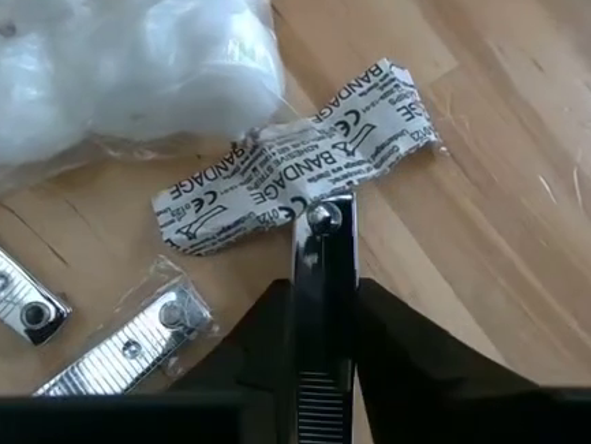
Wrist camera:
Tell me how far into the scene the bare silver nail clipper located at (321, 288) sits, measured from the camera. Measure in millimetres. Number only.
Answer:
97
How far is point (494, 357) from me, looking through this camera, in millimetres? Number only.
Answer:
109
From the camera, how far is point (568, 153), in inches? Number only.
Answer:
4.8
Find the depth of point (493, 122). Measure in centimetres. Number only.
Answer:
12.0
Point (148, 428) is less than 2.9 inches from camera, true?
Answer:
yep
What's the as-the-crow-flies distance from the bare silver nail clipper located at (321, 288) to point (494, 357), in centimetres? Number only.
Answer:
4.9
